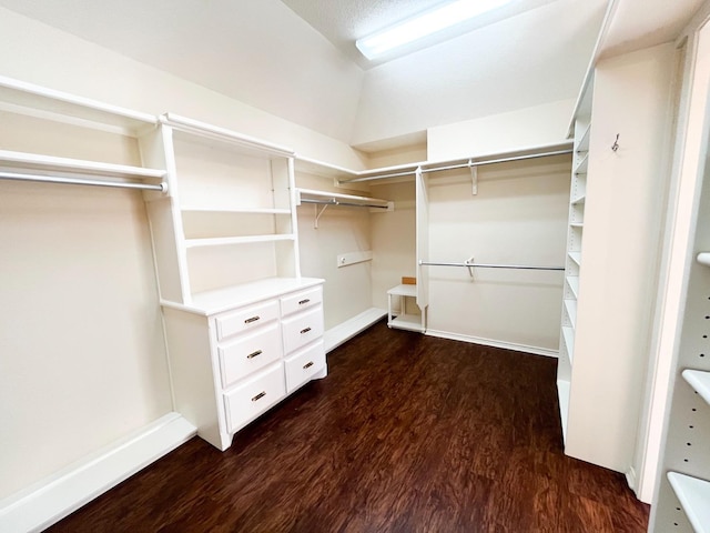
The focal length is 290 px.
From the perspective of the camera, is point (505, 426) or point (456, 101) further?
point (456, 101)

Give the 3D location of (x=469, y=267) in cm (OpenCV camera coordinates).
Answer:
(124, 1, 310)

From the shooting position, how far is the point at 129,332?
1.77 meters

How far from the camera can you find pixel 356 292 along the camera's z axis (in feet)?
12.8

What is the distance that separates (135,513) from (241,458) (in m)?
0.50

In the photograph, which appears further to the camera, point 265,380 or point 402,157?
point 402,157

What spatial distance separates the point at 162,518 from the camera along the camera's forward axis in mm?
1353

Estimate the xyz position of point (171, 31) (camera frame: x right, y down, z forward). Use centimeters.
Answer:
(-108, -138, 168)

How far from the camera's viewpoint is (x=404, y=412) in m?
2.06

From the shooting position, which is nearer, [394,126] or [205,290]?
[205,290]

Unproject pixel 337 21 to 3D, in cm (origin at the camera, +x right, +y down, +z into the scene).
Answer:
(-13, -180, 211)

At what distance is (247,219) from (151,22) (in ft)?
4.14

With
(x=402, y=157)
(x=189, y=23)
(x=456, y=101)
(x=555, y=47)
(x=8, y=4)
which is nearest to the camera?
(x=8, y=4)

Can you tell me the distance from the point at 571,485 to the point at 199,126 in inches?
109

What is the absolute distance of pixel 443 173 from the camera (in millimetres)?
3162

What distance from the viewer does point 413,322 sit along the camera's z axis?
144 inches

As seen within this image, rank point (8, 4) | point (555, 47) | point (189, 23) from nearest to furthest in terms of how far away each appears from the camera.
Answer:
point (8, 4), point (189, 23), point (555, 47)

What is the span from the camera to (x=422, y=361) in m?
2.80

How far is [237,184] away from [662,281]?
8.52 ft

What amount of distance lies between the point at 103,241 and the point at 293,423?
64.1 inches

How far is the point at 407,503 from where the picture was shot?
1.39 metres

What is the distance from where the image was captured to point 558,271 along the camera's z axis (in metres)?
2.71

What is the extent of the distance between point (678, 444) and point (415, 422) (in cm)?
146
